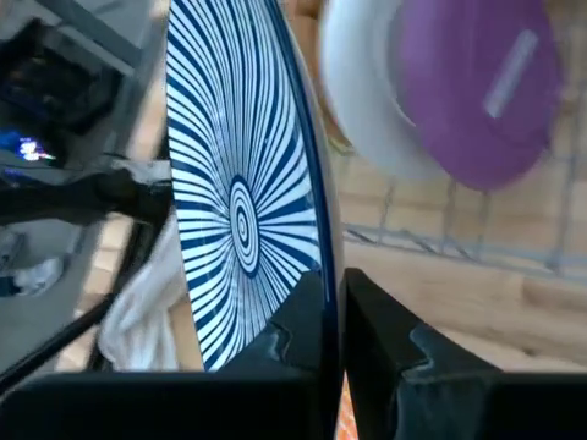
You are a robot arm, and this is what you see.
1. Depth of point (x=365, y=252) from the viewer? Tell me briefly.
47.2 cm.
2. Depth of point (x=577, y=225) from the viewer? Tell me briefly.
36.0 cm.
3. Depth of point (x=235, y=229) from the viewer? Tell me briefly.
16.2 cm.
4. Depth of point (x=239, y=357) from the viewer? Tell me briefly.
6.1 cm.
